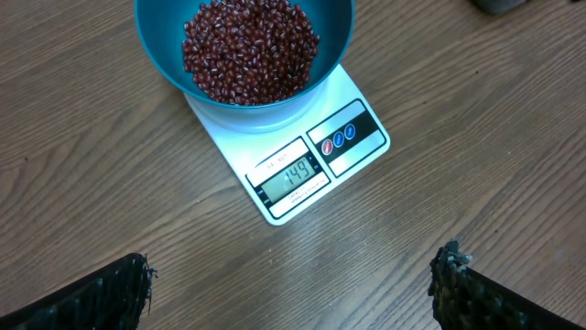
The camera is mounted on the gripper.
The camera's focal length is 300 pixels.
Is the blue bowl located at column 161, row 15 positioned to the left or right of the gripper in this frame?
left
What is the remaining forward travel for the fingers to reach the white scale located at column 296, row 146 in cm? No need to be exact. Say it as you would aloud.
twenty centimetres
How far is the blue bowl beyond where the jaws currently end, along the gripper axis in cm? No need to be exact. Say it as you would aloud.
twenty centimetres
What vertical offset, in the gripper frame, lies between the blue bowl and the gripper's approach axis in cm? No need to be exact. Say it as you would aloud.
up by eight centimetres
